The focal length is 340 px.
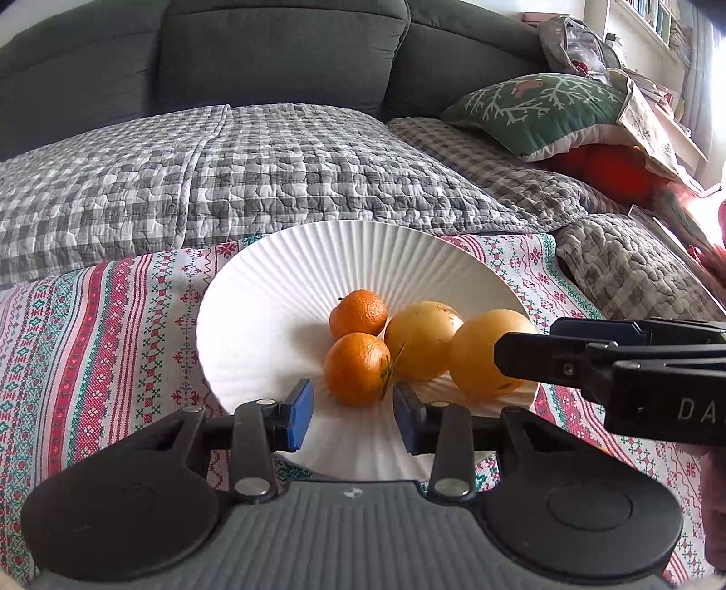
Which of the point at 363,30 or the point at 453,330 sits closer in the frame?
the point at 453,330

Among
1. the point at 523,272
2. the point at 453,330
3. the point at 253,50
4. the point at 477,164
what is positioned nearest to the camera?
the point at 453,330

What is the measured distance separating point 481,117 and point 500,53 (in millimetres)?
425

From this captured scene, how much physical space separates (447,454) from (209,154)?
0.372 metres

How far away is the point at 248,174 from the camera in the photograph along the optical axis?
0.994 ft

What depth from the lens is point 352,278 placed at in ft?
0.841

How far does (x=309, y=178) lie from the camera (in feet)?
1.038

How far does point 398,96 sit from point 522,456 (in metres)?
0.839

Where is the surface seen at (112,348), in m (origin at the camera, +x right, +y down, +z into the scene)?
(-0.171, 0.027, 0.195)

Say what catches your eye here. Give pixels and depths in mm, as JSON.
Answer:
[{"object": "patterned cloth", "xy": [114, 318], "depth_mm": 213}, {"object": "grey sofa", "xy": [272, 55], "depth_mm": 567}, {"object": "ribbed white bowl", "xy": [272, 291], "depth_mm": 226}, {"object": "mandarin", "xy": [359, 369], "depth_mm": 162}]

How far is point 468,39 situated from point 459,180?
0.643 m

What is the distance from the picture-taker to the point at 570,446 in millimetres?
69

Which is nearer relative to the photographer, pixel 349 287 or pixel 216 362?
pixel 216 362

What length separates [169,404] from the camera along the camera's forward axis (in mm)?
170

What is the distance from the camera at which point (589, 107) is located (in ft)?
1.187

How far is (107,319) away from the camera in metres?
0.212

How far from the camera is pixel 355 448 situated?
0.146m

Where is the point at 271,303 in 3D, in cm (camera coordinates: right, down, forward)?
(-5.4, -0.5, 22.0)
